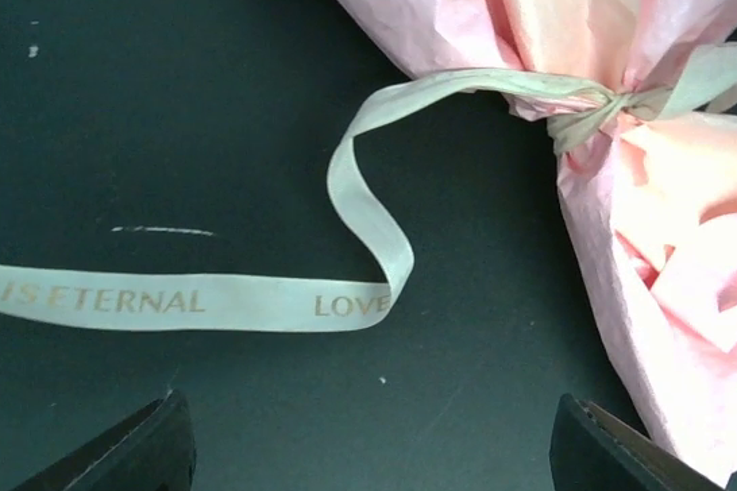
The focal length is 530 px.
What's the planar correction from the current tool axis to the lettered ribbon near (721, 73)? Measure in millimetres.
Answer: right: 135 millimetres / up: 44 millimetres
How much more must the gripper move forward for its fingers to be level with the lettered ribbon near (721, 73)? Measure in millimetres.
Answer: 144 millimetres
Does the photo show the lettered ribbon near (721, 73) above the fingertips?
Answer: yes
